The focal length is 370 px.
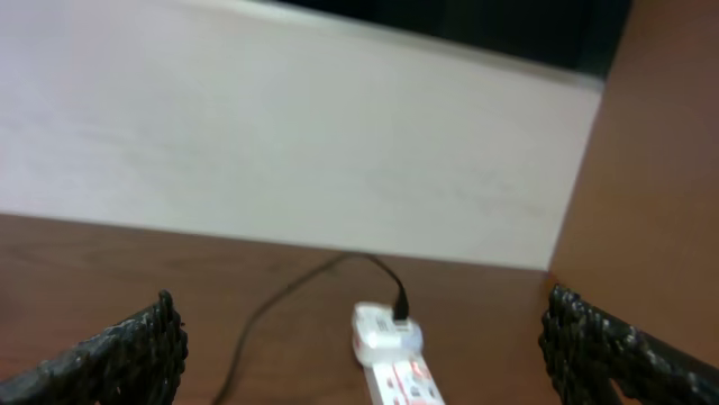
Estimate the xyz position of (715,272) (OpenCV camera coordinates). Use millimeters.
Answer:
(447, 89, 451)

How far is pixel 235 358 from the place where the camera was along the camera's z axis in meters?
0.368

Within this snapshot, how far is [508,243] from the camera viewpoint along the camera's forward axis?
711 mm

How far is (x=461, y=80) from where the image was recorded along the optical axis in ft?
1.956

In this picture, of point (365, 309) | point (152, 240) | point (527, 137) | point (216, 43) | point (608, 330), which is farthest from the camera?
point (527, 137)

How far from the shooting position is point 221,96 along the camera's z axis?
55.0cm

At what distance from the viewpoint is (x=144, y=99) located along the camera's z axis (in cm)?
53.5

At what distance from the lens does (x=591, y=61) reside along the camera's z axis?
2.090 ft

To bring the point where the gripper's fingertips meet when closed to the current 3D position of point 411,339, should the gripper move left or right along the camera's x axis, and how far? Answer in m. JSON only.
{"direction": "right", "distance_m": 0.055}

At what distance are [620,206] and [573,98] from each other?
0.657 feet

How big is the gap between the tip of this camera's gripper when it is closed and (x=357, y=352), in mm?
294

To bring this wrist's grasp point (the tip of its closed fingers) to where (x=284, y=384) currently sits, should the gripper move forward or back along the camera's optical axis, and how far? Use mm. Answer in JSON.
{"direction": "forward", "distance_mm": 253}

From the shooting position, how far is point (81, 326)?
1.218 feet

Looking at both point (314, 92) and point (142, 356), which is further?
point (314, 92)

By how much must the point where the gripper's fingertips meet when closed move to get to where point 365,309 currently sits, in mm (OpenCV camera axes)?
(10, 82, 298)

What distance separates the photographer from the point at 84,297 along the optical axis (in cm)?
41.4

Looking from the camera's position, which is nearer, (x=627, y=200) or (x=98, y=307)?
(x=98, y=307)

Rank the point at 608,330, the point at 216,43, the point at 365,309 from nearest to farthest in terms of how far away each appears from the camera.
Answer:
the point at 608,330
the point at 365,309
the point at 216,43

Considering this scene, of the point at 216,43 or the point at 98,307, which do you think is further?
the point at 216,43

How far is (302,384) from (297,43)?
0.456 m

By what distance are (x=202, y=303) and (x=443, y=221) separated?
16.80 inches

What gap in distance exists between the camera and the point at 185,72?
0.533 meters

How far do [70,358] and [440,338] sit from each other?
452 mm

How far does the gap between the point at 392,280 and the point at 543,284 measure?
11.98 inches

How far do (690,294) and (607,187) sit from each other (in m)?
0.202

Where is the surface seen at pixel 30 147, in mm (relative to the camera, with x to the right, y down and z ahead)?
(-480, -78, 532)

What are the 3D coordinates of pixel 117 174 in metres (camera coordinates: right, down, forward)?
(-0.371, -0.040, 0.562)
